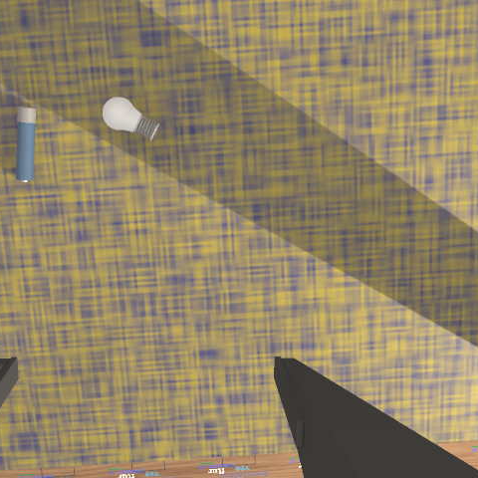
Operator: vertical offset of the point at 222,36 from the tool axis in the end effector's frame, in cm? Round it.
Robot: 10 up
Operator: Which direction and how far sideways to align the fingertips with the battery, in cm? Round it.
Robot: 9 left
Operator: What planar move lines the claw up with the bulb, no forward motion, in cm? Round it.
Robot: 3 left and 6 up
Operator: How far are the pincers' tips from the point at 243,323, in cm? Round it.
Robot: 25
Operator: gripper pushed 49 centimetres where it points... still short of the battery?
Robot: Nope.
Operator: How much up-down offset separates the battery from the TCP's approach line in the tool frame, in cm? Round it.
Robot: 4 up
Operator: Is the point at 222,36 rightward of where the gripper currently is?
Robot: Yep.
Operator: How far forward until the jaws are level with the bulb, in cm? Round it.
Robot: 22
